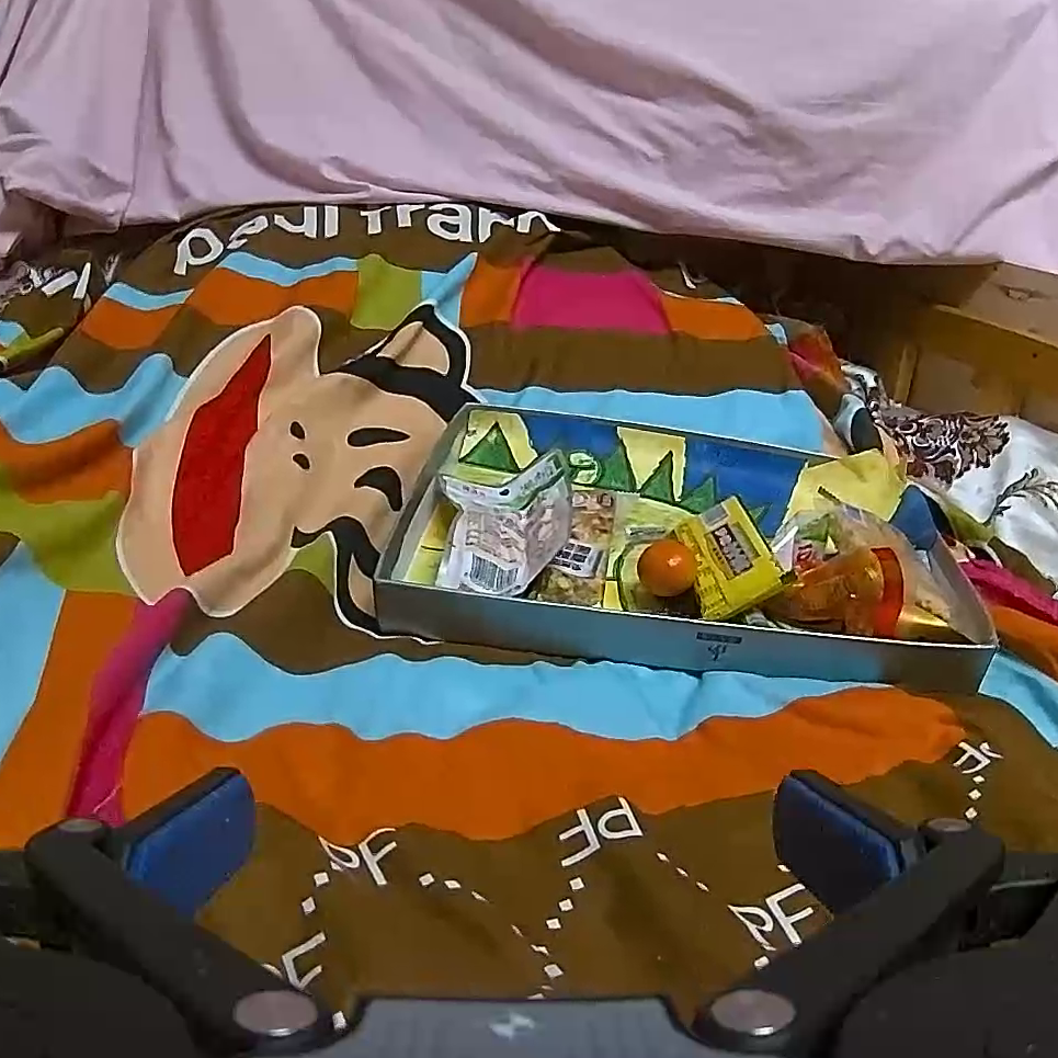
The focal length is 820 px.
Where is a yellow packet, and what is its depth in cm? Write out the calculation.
Position in the image: (738, 567)
Edges: (697, 573), (764, 541)
Span in pixels = sqrt((764 - 697)^2 + (573 - 541)^2) = 74 px
Actual span: about 4.4 cm
Distance = focal length * actual span / span in pixels = 820 * 4.4 / 74 = 48.8 cm
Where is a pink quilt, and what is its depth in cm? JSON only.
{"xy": [647, 23], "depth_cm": 69.8}
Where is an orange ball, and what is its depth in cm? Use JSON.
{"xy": [664, 567], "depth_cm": 45.7}
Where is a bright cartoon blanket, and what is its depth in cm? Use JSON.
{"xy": [68, 562], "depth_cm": 38.1}
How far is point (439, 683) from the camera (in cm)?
39.1
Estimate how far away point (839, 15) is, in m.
0.662
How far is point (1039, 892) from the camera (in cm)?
7.8
